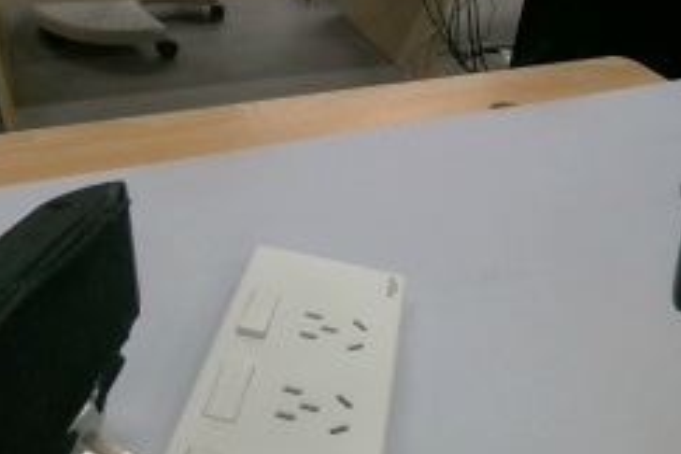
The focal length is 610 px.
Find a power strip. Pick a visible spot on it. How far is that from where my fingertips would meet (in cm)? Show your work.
Where the fingertips would meet: at (394, 208), depth ≈ 11.4 cm
Power strip: at (281, 427), depth ≈ 25.3 cm
Ahead = object depth - fingertip depth = 25.3 - 11.4 = 13.9 cm
Right of the fingertips ≈ -3.5 cm
Down from the fingertips ≈ 10.0 cm
Distance = √(ahead² + right² + down²) = √(13.9² + (-3.5)² + 10.0²) = 17.5 cm
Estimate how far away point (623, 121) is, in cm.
56.8
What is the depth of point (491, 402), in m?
0.304
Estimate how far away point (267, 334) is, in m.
0.290
